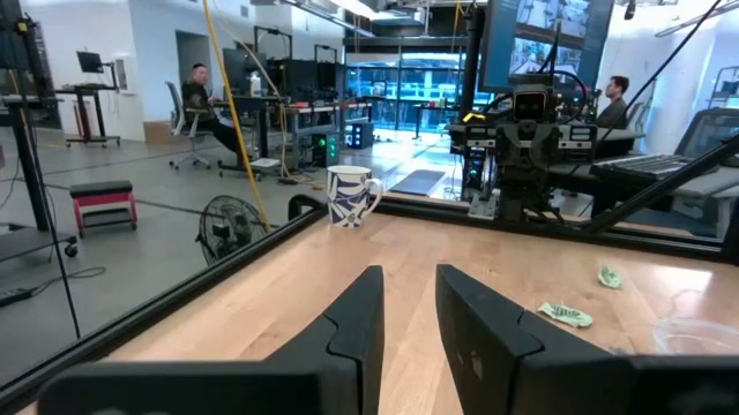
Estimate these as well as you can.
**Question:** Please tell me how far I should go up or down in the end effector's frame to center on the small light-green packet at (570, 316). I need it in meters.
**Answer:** down 0.209

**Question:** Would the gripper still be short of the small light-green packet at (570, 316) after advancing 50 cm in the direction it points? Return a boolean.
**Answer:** False

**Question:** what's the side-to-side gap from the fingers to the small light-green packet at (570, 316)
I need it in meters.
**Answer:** right 0.221

